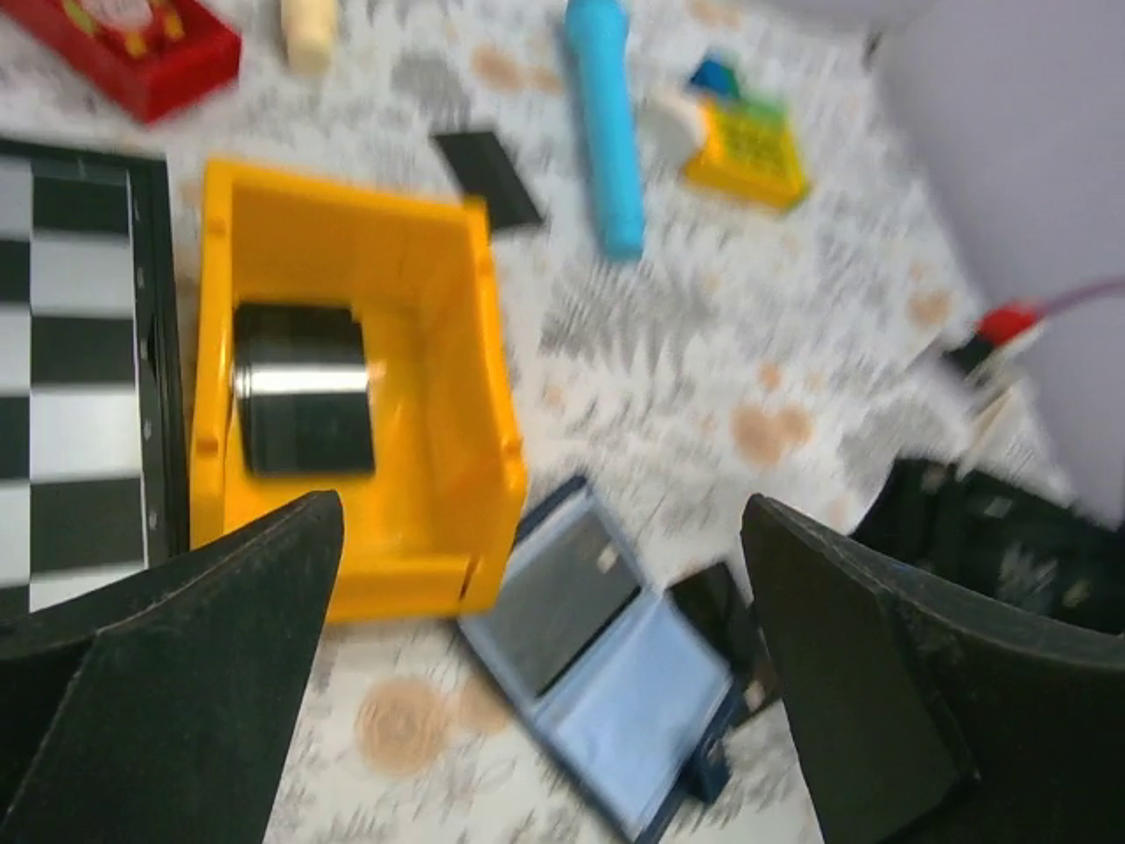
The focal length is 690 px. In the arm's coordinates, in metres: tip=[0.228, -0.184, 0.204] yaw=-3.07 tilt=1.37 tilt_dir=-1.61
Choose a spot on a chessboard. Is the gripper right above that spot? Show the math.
Chessboard: pixel (92, 422)
Where the gripper would land: (344, 641)
Gap right in the image ≈ -0.112 m
Gap up in the image ≈ 0.070 m
Image right, in the arm's axes = (cos(yaw), sin(yaw)) = (cos(-3.07), sin(-3.07)) = (-0.997, -0.072)
Image up, in the arm's axes = (-sin(yaw), cos(yaw)) = (0.072, -0.997)
Move = gap right * image right + gap up * image up = -0.112 * (-0.997, -0.072) + 0.070 * (0.072, -0.997) = (0.117, -0.062) m
Target = tip + move = (0.228, -0.184) + (0.117, -0.062) = (0.345, -0.246) m
Length of the move = sqrt(0.117^2 + (-0.062)^2) = 0.132 m
Lined up (within 0.02 m)? 0.132 >= 0.02, so no
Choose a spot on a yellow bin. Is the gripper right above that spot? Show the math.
Yellow bin: pixel (290, 238)
Where the gripper would land: (344, 641)
Gap right in the image ≈ -0.058 m
Gap up in the image ≈ 0.161 m
Image right, in the arm's axes = (cos(yaw), sin(yaw)) = (cos(-3.07), sin(-3.07)) = (-0.997, -0.072)
Image up, in the arm's axes = (-sin(yaw), cos(yaw)) = (0.072, -0.997)
Move = gap right * image right + gap up * image up = -0.058 * (-0.997, -0.072) + 0.161 * (0.072, -0.997) = (0.069, -0.156) m
Target = tip + move = (0.228, -0.184) + (0.069, -0.156) = (0.297, -0.340) m
Length of the move = sqrt(0.069^2 + (-0.156)^2) = 0.171 m
Lined up (within 0.02 m)? 0.171 >= 0.02, so no
